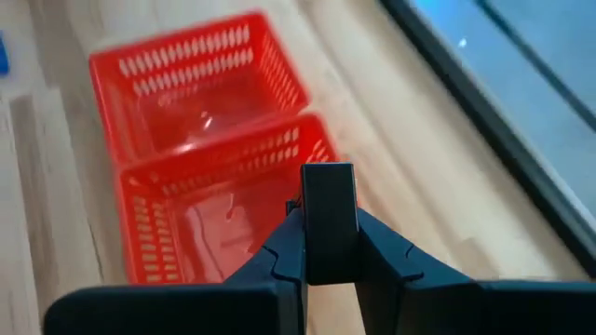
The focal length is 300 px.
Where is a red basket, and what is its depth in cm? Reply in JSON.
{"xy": [201, 80], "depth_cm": 30.3}
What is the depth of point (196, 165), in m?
0.232
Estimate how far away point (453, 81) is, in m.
0.318
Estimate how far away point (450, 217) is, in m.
0.270
